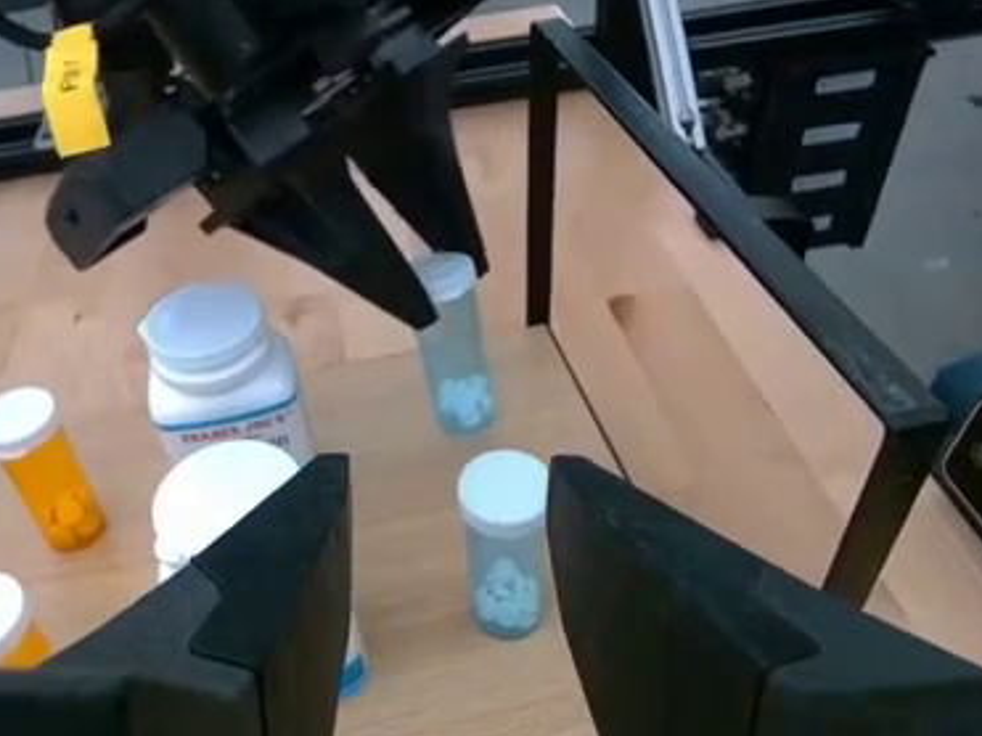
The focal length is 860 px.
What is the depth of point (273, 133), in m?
0.242
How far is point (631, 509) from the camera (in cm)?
8.8
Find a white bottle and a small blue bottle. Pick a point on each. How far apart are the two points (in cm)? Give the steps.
White bottle: at (221, 361), depth ≈ 26.4 cm
Small blue bottle: at (451, 342), depth ≈ 29.3 cm
Gap across the image ≈ 7.4 cm
Depth gap = 29.3 - 26.4 = 2.9 cm
Total distance = √(gap across the image² + depth gap²) = √(7.4² + 2.9²) = 7.9 cm
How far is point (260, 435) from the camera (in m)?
0.283
